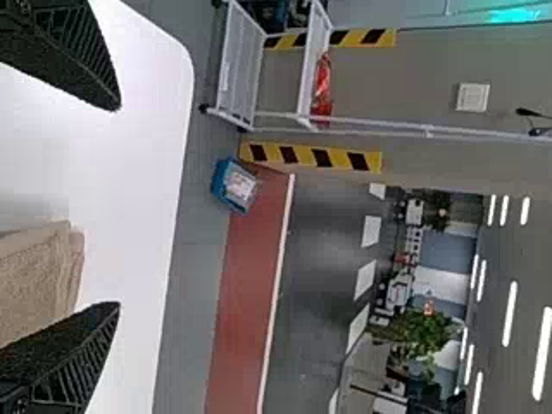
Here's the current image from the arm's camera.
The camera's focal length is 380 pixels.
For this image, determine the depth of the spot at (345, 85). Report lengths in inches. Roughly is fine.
about 75in
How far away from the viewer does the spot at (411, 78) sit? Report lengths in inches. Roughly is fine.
about 71in
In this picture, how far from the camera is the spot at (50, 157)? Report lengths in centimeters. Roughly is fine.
about 29cm
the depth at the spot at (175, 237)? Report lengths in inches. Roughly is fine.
about 68in
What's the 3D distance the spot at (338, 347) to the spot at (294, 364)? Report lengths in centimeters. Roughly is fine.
about 221cm
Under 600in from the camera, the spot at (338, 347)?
yes
